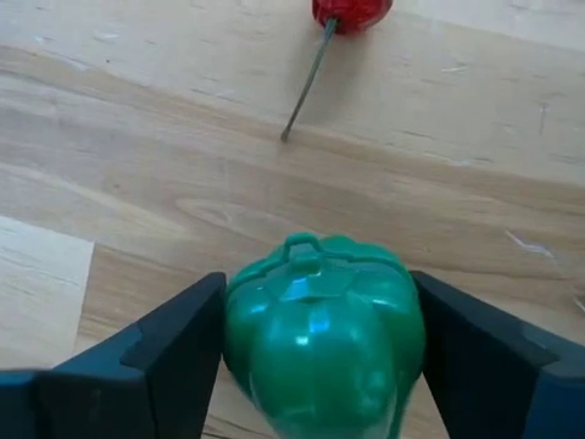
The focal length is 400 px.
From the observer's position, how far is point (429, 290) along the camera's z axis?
91mm

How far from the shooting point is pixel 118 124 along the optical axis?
0.122 metres

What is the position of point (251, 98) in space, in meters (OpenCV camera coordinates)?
(-0.012, -0.036, 0.117)

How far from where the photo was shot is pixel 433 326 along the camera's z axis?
8.8 centimetres

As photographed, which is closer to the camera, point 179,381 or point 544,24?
point 179,381

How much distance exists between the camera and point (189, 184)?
12.1 cm

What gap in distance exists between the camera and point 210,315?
8.6cm

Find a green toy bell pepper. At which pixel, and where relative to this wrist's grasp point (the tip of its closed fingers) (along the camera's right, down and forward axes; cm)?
[321,329], offset (-0.2, 0.1, -3.4)

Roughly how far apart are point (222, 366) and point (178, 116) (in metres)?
0.079

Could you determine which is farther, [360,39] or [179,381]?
[360,39]

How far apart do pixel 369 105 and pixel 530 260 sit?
0.064m

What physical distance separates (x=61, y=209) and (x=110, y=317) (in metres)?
0.039

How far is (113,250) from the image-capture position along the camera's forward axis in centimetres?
12.5

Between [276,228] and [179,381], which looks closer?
[179,381]

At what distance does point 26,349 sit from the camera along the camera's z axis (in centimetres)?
13.0

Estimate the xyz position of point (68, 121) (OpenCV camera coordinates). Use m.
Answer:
(-0.071, -0.031, 0.123)

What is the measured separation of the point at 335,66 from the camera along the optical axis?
115 millimetres

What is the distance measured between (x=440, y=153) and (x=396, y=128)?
14 mm
